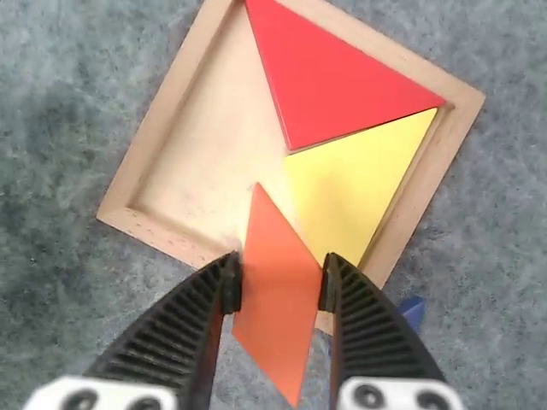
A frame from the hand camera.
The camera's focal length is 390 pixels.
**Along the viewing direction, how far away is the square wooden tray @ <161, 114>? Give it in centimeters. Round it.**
About 17 centimeters from the camera.

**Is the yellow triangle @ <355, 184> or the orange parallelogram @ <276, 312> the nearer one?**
The orange parallelogram, I think.

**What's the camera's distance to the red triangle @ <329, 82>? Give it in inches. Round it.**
Looks like 6 inches.

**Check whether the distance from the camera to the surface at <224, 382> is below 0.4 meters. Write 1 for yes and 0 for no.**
1

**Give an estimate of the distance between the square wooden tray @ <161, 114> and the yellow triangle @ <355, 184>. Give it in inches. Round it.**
That's roughly 3 inches.

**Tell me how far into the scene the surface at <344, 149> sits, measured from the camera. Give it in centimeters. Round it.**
About 16 centimeters.

